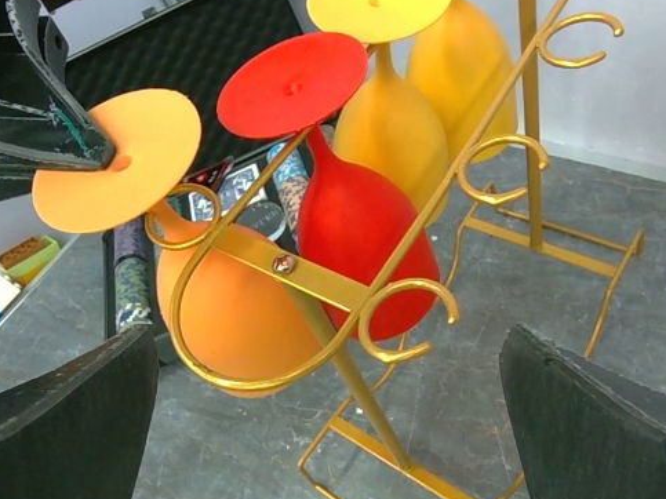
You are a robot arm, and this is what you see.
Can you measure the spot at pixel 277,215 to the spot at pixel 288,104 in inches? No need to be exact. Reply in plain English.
As the crow flies, the spot at pixel 277,215 to the spot at pixel 288,104 is 14 inches.
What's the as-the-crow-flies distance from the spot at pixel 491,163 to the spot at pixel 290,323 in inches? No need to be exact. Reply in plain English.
The distance from the spot at pixel 491,163 to the spot at pixel 290,323 is 17 inches.
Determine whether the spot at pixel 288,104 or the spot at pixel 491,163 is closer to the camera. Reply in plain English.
Checking the spot at pixel 288,104 against the spot at pixel 491,163, the one with less depth is the spot at pixel 288,104.
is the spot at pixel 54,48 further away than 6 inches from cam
yes
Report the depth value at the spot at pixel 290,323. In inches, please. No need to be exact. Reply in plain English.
The estimated depth of the spot at pixel 290,323 from the camera is 12 inches.
